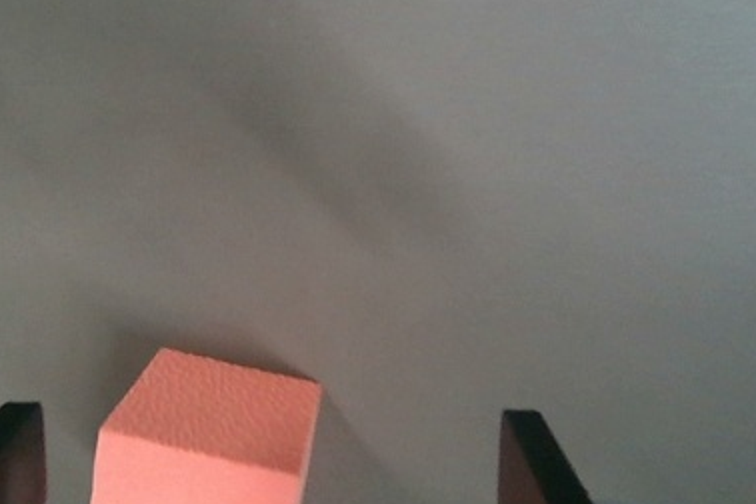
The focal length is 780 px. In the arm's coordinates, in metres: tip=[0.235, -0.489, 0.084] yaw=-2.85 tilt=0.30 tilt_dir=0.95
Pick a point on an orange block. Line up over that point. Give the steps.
Orange block: pixel (203, 459)
Spot straight below the gripper: (358, 272)
Error right in the image ≈ -0.032 m
Error up in the image ≈ -0.033 m
Image right, in the arm's axes = (cos(yaw), sin(yaw)) = (cos(-2.85), sin(-2.85)) = (-0.958, -0.287)
Image up, in the arm's axes = (-sin(yaw), cos(yaw)) = (0.287, -0.958)
Move = error right * image right + error up * image up = -0.032 * (-0.958, -0.287) + (-0.033) * (0.287, -0.958) = (0.021, 0.041) m
Target = tip + move = (0.235, -0.489) + (0.021, 0.041) = (0.256, -0.448) m
Length of the move = sqrt(0.021^2 + 0.041^2) = 0.046 m
Lined up already (within 0.02 m)? 0.046 >= 0.02, so no
